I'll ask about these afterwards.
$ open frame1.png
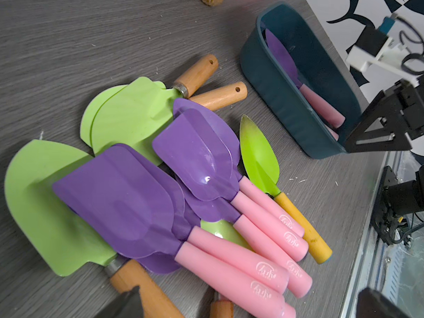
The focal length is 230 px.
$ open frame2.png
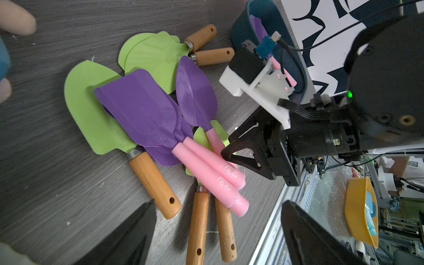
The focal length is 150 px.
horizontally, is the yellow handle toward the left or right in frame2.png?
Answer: left
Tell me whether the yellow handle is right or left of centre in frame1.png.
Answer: right
